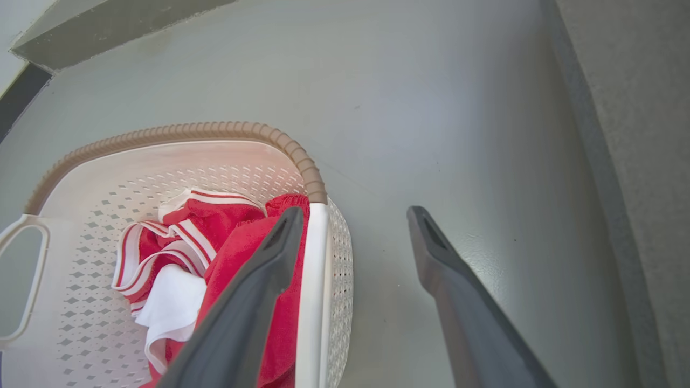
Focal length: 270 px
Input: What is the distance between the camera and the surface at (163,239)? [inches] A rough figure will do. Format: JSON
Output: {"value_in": 10}
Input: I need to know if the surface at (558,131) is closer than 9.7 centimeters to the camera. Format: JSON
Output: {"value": false}
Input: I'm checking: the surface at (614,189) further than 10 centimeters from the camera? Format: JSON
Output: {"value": true}
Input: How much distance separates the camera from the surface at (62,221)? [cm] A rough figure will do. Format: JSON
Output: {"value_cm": 21}
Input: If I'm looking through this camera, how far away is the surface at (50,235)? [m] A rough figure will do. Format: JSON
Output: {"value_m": 0.20}
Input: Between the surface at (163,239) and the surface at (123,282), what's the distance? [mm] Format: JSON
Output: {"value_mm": 52}
